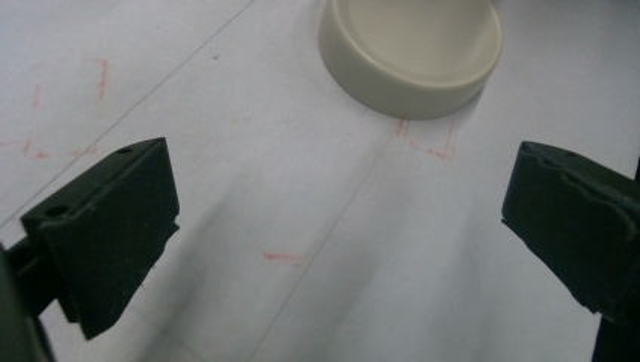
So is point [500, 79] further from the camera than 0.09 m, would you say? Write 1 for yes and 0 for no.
1
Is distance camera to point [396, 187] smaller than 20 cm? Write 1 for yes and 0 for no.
1
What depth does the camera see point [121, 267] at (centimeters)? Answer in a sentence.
From the viewpoint of this photo, point [121, 267] is 6.5 cm away.
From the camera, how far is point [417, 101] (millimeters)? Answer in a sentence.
In camera coordinates, point [417, 101] has a depth of 140 mm.
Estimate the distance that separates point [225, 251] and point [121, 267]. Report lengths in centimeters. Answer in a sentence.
The straight-line distance between point [225, 251] and point [121, 267] is 5.2 cm.
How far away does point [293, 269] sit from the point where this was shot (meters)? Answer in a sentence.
Measured from the camera, point [293, 269] is 0.118 m away.
